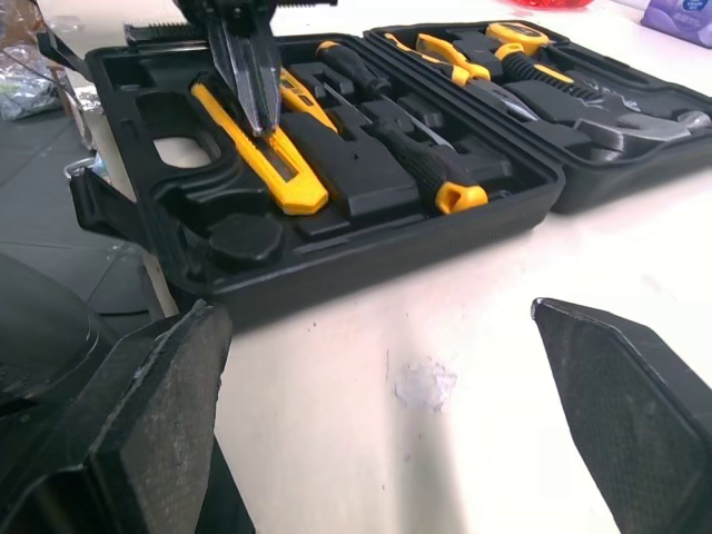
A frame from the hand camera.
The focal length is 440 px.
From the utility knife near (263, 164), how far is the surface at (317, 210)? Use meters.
about 0.036 meters

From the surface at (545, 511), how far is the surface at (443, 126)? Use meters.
about 0.207 meters

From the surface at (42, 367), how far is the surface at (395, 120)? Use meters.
about 0.304 meters

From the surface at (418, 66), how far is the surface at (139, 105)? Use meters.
about 0.182 meters

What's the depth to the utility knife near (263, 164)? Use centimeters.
about 20.5 centimeters

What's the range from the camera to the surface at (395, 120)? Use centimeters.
about 25.5 centimeters

